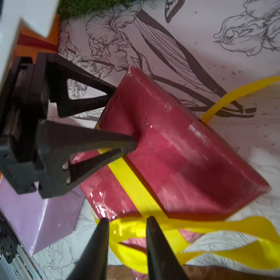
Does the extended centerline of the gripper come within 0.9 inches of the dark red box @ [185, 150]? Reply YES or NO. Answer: NO
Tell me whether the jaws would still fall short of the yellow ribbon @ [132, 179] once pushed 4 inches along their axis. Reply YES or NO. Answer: NO
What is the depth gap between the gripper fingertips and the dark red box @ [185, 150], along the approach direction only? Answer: I'd say 42 millimeters.
